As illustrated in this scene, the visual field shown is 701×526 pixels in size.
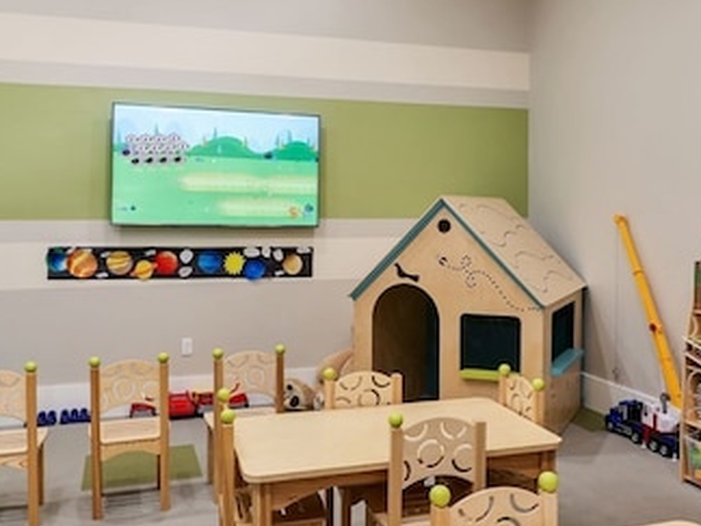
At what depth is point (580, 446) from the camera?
15.7ft

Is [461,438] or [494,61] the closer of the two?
[461,438]

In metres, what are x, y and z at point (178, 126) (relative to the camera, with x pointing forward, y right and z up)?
(5.87, -1.11, 0.89)

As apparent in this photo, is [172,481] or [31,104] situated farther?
[31,104]

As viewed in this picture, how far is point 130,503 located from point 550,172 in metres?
3.79

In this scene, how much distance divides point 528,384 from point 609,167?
2.68 meters

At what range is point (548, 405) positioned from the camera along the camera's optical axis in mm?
5040

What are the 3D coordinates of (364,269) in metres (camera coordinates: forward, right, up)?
(6.28, 0.11, -0.05)

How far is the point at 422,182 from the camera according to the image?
639 centimetres

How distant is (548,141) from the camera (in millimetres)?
6290

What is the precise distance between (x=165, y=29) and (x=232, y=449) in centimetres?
380

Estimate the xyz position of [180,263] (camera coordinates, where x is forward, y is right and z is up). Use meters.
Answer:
(5.93, -1.13, -0.01)

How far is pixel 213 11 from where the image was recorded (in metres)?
6.00

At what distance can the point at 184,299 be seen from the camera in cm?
594

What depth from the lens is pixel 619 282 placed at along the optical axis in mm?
5331

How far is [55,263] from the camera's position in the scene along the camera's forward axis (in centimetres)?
575

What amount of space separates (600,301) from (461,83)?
6.60 ft

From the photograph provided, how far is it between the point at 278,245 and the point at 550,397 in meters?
2.22

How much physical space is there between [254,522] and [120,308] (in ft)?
11.4

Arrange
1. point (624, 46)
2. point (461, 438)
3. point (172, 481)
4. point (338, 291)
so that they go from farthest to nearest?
point (338, 291)
point (624, 46)
point (172, 481)
point (461, 438)

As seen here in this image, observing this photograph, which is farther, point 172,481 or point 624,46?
point 624,46

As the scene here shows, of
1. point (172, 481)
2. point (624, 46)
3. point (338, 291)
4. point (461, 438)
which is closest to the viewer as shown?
point (461, 438)

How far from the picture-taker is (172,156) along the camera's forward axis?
585 cm
